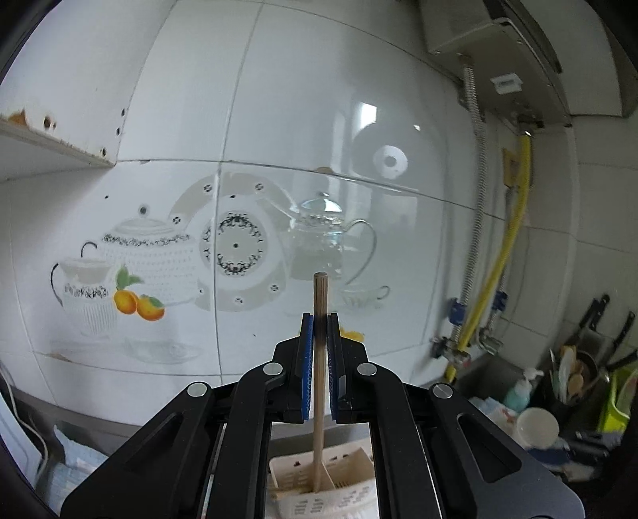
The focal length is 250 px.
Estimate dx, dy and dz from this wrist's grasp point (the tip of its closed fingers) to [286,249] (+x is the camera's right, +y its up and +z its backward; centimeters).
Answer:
(-3.9, 4.4, -14.2)

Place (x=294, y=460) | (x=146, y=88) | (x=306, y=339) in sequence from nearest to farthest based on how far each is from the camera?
(x=306, y=339), (x=146, y=88), (x=294, y=460)

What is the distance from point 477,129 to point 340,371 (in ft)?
1.267

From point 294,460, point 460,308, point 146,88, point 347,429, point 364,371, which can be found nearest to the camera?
point 364,371

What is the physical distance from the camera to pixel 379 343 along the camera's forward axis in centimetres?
35.5

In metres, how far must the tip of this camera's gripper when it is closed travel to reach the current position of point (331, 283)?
0.172

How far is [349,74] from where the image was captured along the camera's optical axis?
0.258 meters

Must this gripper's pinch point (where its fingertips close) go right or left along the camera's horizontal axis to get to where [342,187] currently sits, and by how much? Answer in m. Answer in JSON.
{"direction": "right", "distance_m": 0.026}

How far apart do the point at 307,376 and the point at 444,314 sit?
40.7cm

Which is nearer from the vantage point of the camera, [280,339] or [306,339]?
[306,339]

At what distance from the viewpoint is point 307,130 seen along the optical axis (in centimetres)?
25.5

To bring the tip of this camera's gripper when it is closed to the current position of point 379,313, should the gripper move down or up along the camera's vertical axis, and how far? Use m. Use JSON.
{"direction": "down", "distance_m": 0.045}

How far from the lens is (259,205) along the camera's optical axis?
25.2 cm

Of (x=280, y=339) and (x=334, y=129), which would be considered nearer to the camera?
(x=334, y=129)

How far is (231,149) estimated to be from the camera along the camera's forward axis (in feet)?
0.748

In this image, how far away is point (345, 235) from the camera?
298 millimetres

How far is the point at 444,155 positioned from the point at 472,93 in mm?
122

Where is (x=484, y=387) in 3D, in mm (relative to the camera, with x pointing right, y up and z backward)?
(456, -360, -506)

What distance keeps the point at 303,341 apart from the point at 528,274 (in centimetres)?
63.4

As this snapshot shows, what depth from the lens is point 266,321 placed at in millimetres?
279

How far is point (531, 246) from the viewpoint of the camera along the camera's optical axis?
44.5 centimetres

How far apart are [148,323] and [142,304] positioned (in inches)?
0.96

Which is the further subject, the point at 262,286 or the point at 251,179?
the point at 262,286

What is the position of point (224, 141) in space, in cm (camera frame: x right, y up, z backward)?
(-10.2, 12.3, -22.3)

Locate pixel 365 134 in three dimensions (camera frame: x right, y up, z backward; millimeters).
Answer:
(57, 159, -284)

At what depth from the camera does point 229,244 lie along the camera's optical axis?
0.810 ft

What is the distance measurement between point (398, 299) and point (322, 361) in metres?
0.259
